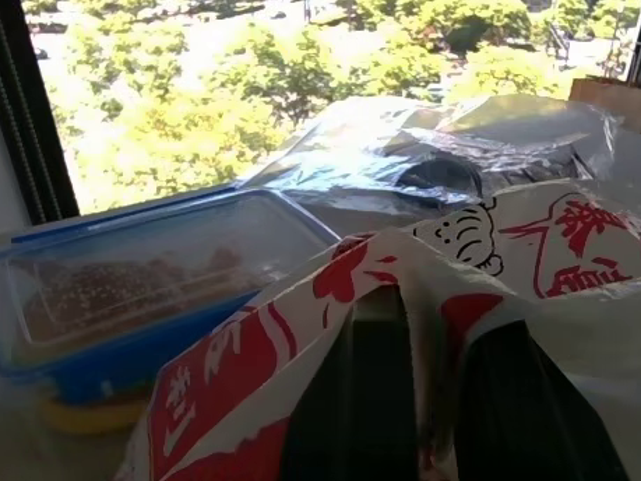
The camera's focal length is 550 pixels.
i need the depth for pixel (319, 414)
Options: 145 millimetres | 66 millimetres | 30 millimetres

66 millimetres

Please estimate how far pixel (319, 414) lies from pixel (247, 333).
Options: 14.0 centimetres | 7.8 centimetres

7.8 centimetres

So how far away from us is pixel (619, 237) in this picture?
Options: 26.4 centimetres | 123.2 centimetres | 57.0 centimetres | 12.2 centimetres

12.2 centimetres

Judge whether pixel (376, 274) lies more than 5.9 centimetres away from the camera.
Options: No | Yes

Yes

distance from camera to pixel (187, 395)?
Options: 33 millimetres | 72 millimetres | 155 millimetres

155 millimetres

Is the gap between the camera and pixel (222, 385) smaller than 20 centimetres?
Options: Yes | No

Yes

